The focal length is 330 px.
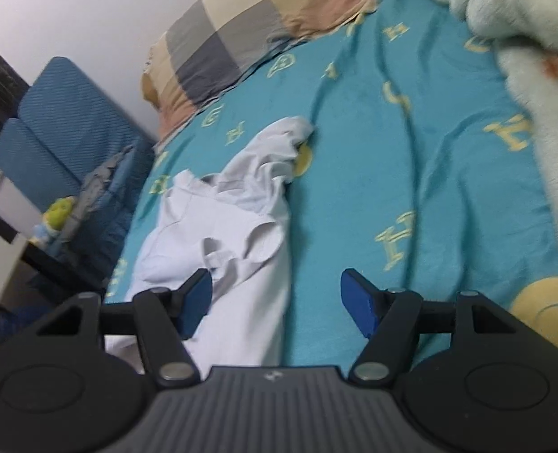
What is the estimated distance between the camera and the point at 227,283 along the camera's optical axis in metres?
0.306

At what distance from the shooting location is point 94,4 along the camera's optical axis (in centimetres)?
87.3

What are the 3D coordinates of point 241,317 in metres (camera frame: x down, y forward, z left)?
(0.074, 0.263, 0.030)

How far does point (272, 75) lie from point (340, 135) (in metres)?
0.341

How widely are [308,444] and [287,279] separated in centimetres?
25.2

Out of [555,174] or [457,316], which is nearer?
[457,316]

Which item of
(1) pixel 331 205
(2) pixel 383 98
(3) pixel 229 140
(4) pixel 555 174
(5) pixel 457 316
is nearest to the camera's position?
(5) pixel 457 316

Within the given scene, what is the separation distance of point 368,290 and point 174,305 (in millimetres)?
63

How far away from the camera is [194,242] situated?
1.217 feet

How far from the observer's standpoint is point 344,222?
1.019 feet

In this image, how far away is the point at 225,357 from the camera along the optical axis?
24.8 centimetres

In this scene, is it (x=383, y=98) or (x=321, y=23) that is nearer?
(x=383, y=98)

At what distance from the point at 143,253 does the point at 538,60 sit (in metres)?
0.474

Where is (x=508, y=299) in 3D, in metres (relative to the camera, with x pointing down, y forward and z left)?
(0.053, 0.184, -0.154)

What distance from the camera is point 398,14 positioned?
497 mm

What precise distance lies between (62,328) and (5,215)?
2.137 meters

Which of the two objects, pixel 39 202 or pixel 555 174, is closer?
pixel 555 174

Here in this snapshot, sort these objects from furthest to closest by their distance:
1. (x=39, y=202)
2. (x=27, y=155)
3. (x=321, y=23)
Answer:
(x=39, y=202) > (x=27, y=155) > (x=321, y=23)

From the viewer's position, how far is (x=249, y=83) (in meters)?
0.728

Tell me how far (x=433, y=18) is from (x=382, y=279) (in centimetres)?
43.2

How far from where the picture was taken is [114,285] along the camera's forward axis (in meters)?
0.556

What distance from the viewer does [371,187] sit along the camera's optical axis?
31.6 cm

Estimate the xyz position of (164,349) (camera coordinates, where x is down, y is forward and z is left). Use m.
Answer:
(0.027, 0.066, 0.024)
